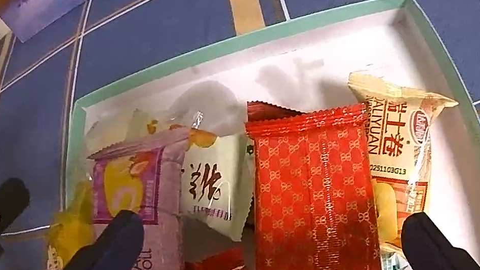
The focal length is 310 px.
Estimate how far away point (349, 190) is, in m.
0.132
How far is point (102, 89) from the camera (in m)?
0.234
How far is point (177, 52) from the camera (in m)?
0.266
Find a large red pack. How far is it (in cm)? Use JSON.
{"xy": [315, 220], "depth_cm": 12.9}
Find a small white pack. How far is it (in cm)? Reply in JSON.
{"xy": [213, 185], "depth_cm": 16.3}
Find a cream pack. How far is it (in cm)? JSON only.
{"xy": [401, 139], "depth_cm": 14.8}
